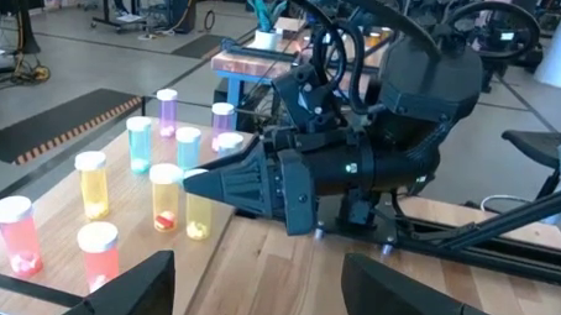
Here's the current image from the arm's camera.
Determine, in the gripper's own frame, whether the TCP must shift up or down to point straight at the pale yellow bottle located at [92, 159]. down
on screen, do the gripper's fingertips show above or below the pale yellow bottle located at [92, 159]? below
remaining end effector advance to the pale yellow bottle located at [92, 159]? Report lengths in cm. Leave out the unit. 26.5
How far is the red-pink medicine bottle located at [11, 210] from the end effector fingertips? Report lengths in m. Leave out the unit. 0.254
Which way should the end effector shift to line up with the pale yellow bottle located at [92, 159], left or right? left
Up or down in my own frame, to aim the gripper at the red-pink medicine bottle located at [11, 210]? down
